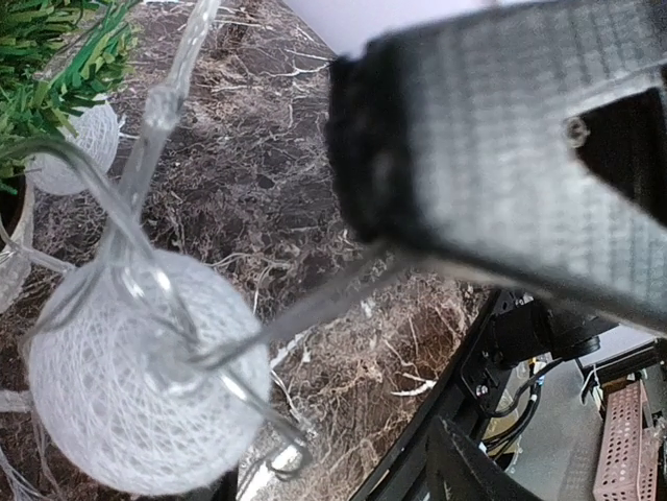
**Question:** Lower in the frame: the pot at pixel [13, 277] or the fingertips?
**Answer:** the fingertips

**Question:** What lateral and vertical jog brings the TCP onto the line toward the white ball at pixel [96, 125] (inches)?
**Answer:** left: 7.3 and up: 3.3

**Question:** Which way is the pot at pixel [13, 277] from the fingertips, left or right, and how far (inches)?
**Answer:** left: 7.5

